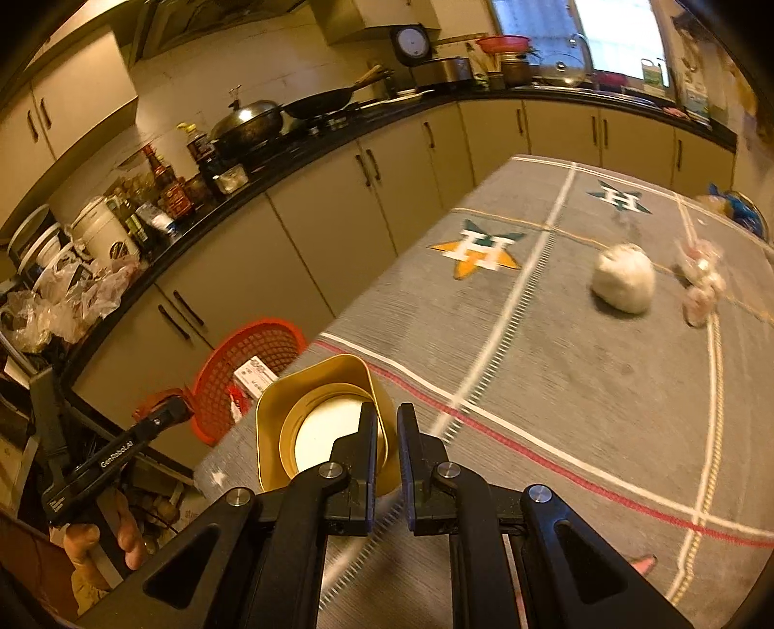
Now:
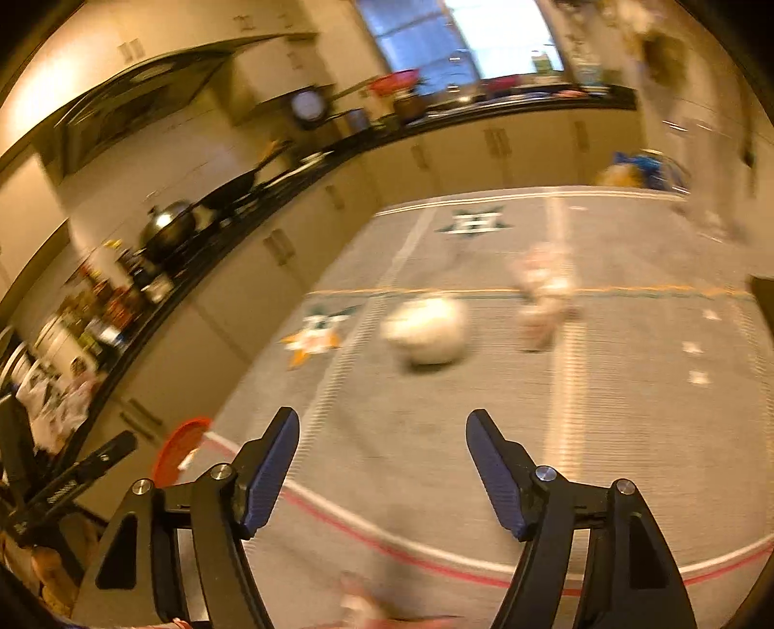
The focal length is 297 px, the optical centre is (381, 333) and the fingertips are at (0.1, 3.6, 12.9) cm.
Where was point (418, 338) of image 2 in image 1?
[627, 279]
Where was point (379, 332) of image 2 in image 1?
[555, 265]
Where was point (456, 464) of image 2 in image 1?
[662, 410]
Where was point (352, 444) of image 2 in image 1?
[557, 373]
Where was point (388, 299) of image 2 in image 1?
[556, 237]
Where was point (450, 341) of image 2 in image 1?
[647, 293]
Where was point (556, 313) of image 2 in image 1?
[712, 302]
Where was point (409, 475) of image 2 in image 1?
[620, 413]
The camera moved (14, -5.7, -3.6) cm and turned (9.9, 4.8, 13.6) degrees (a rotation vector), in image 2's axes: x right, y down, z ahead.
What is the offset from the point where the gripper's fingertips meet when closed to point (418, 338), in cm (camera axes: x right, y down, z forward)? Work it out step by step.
Same point in image 1: (627, 279)
Lens distortion: too large to triangulate
Estimated depth ≈ 22.9 cm
Right of the camera = (x - centre x) · depth / focal length = (418 - 381) · 22.9 / 297 = 2.9 cm
Down from the camera = (y - centre y) · depth / focal length = (338 - 333) · 22.9 / 297 = 0.4 cm
From the fingertips = (right, down, depth) - fingertips = (2.9, 0.4, 22.9) - (0.1, 3.6, 12.9) = (2.8, -3.2, 10.0) cm
Would closing now pinch that exact spot? no
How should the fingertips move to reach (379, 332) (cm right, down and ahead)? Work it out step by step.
Same point in image 1: (555, 265)
Lens distortion: too large to triangulate
Estimated depth ≈ 30.9 cm
Right of the camera = (x - centre x) · depth / focal length = (379 - 381) · 30.9 / 297 = -0.2 cm
Down from the camera = (y - centre y) · depth / focal length = (332 - 333) · 30.9 / 297 = -0.1 cm
From the fingertips = (right, down, depth) - fingertips = (-0.2, -0.1, 30.9) - (0.1, 3.6, 12.9) = (-0.3, -3.7, 18.0) cm
Would closing now pinch that exact spot? no
